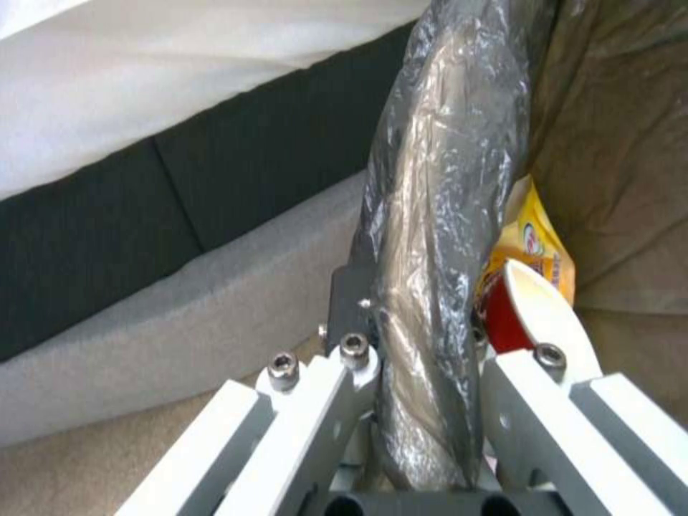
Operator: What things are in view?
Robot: A shiny, translucent dark plastic bag, a yellow packet, a red and white container, white gripper parts with metal bolts, and grey, black and white fabric-like surfaces.
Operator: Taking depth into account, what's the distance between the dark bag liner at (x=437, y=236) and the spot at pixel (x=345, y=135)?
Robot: Approximately 28.2 centimetres.
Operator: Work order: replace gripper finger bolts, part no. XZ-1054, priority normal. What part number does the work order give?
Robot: XZ-1054
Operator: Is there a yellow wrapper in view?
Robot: Yes, there is.
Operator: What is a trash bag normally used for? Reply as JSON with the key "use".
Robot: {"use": "holding rubbish for disposal"}
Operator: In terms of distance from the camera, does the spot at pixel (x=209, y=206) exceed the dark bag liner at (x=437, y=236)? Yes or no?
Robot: Yes.
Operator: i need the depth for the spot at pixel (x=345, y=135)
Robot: Approximately 36.1 centimetres.
